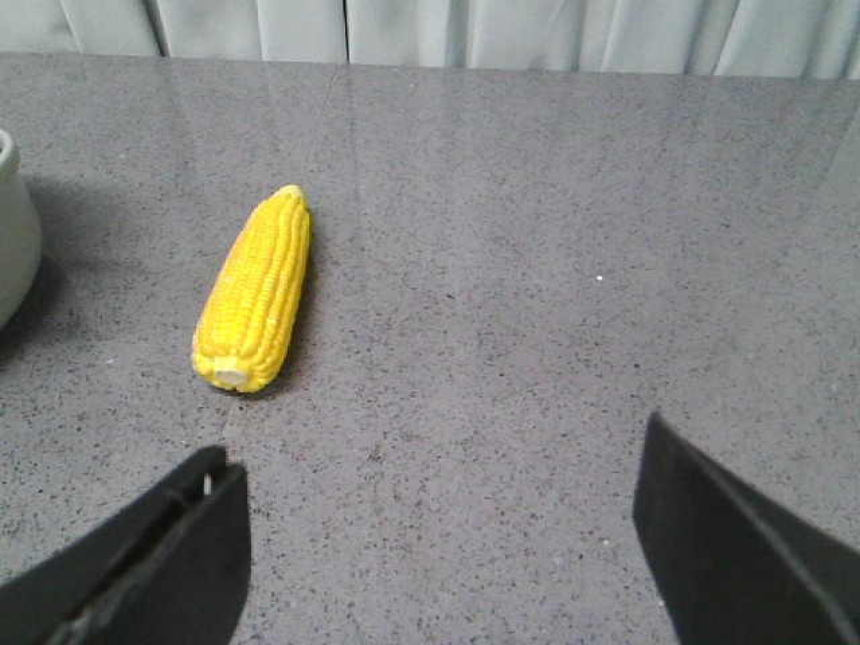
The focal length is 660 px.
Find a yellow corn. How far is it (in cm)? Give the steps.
Position in the image: (243, 329)
Opposite edges: (220, 274), (297, 300)
Size in the image = √((297 - 220)² + (300 - 274)²) = 81 px
True size ≈ 4.7 cm
Distance from the camera = focal length × true size / size in the image = 660 × 4.7 / 81 = 38.3 cm
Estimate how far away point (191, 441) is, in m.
0.358
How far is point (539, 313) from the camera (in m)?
0.436
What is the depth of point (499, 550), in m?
0.317
